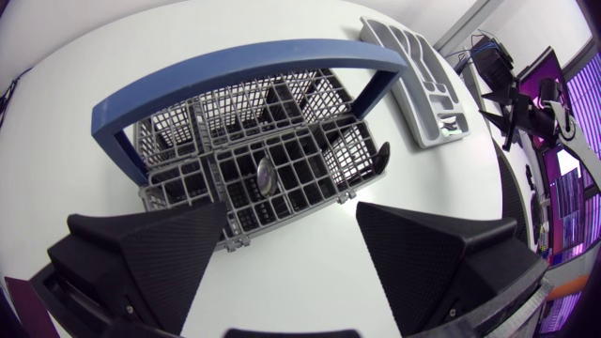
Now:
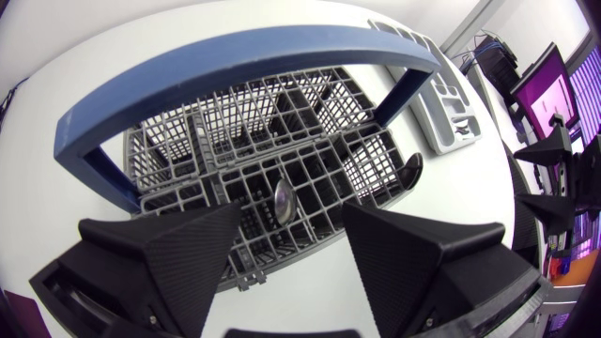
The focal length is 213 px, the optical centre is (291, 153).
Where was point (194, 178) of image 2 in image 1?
[194, 157]
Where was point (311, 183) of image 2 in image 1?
[290, 164]
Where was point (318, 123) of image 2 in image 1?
[300, 113]
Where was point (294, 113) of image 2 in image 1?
[280, 104]
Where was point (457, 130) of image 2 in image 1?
[444, 125]
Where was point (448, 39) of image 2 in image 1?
[442, 38]
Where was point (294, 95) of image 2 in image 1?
[281, 89]
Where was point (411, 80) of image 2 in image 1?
[381, 79]
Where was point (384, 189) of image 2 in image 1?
[356, 172]
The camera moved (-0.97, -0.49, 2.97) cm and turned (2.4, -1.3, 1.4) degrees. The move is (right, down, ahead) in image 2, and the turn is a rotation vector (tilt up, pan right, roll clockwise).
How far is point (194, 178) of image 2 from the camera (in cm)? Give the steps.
Same point in image 1: (194, 157)
Lens distortion: too large to triangulate
Depth ~ 12.8 cm
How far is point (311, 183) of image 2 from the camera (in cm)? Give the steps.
Same point in image 1: (290, 164)
Lens distortion: small
With the camera's turn undone = (290, 164) rotated by (-2.4, 1.3, -1.4) degrees = (295, 173)
Parallax in x = 295 - 311 = -16 px
Pixels from centre = 295 - 291 = 4 px
Depth = (focal length * move right - pixels from centre * move ahead) / parallax = (213 * (-0.97) - 4 * 2.97) / (-16) = (-206.61 - 11.88) / (-16) = -218.49 / (-16) = 13.7 cm
